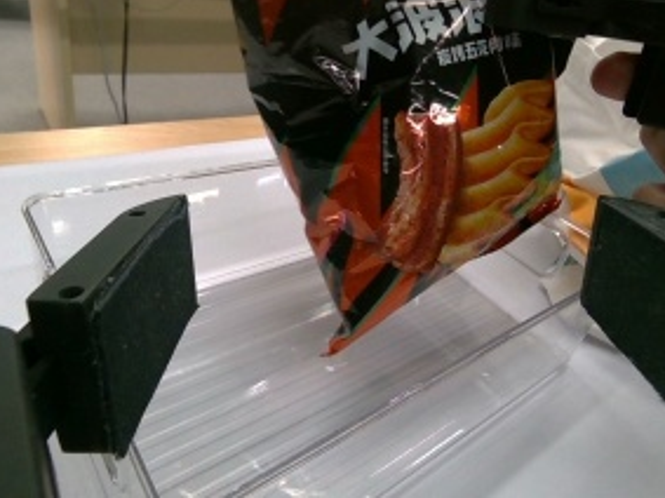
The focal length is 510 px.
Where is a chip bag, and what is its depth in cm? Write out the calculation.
Location: (402, 92)
Edges: (274, 144), (551, 60)
Span in the image = sqrt((551 - 274)^2 + (144 - 60)^2) = 289 px
True span ≈ 12.3 cm
Distance from the camera = focal length * true span / span in the image = 510 * 12.3 / 289 = 21.7 cm
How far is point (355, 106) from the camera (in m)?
0.201
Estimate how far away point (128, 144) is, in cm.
44.8
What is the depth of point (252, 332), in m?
0.283
